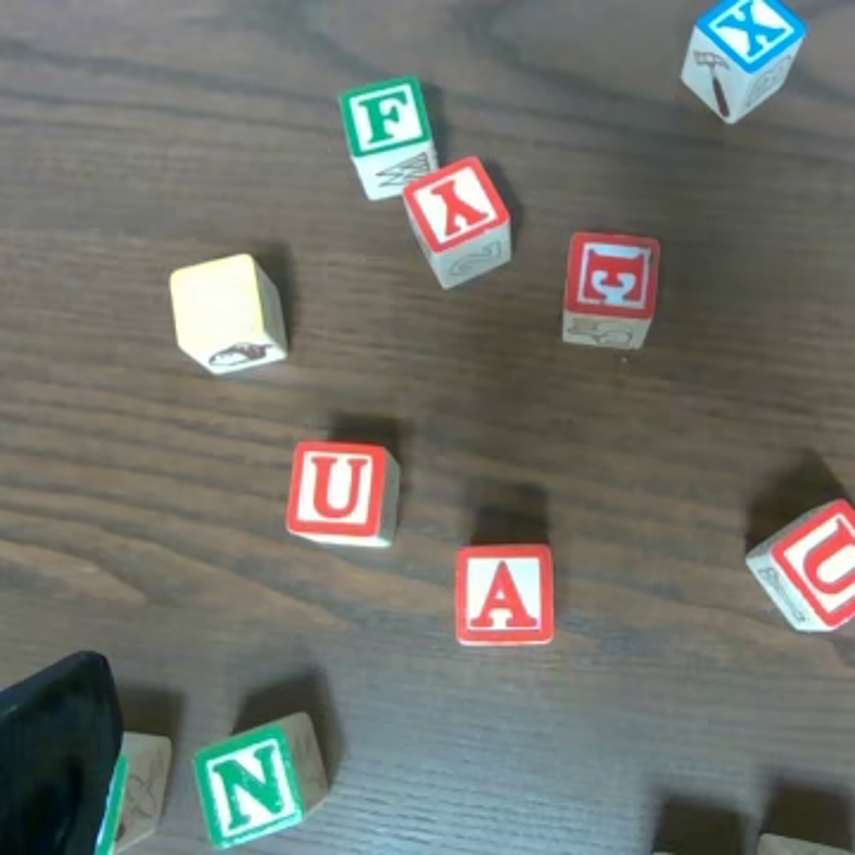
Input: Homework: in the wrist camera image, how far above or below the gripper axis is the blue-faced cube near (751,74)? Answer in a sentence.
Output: The up/down move of the end effector in its own frame that lines it up with the blue-faced cube near (751,74) is 6.5 cm up.
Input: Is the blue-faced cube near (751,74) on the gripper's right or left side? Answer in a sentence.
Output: Relative to the gripper, the blue-faced cube near (751,74) is on the right.
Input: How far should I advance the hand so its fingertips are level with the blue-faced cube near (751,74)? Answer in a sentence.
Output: The axial distance from the jaws to the blue-faced cube near (751,74) is 23.7 cm.
